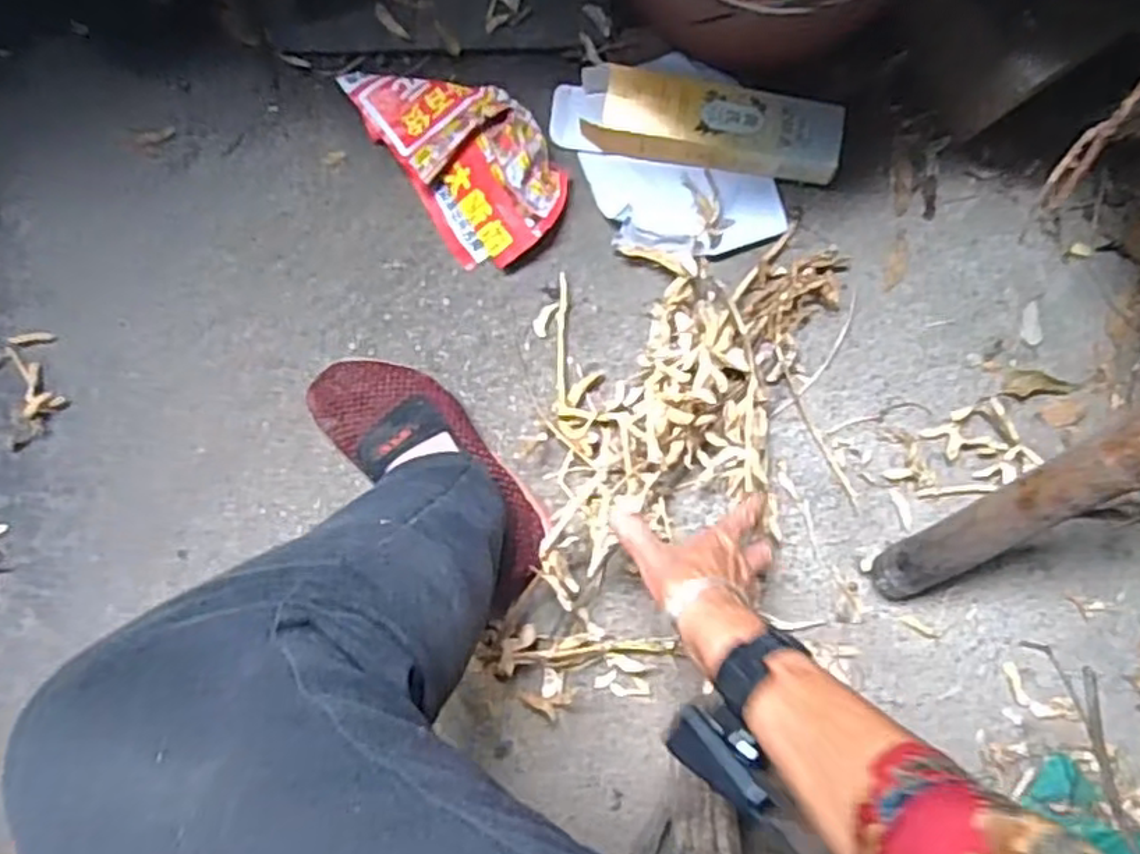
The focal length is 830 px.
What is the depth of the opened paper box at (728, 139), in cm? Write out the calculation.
Edge pixels: (548, 130), (843, 130)
True span ≈ 23.9 cm
Span in the image = 843 − 548 = 295 px
Distance from the camera = focal length × true span / span in the image = 830 × 23.9 / 295 = 67.2 cm
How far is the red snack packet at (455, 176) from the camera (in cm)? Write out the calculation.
Edge pixels: (372, 74), (508, 269)
True span ≈ 19.2 cm
Span in the image = √((508 − 372)² + (269 − 74)²) = 238 px
Distance from the camera = focal length × true span / span in the image = 830 × 19.2 / 238 = 67.0 cm
